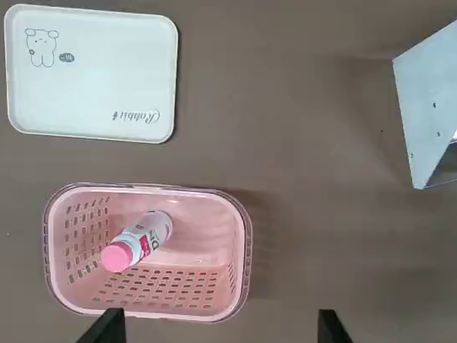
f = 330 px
hand lateral shift for the bottle: left by 0.143 m
required lateral move for the pink cap: left
fingers to the pink cap forward along the gripper's axis: 0.270 m
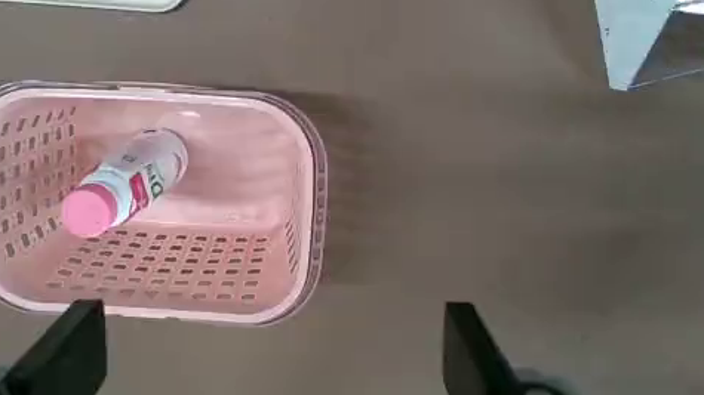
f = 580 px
hand lateral shift for the pink cap: left by 0.161 m
required lateral move for the bottle: left
fingers to the bottle forward along the gripper's axis: 0.351 m
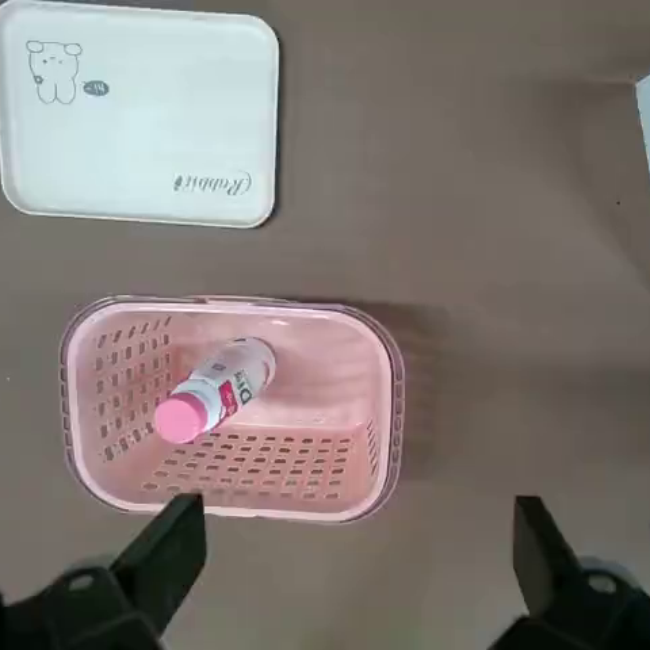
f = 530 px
hand lateral shift for the bottle: left by 0.143 m
required lateral move for the pink cap: left
fingers to the bottle forward along the gripper's axis: 0.348 m
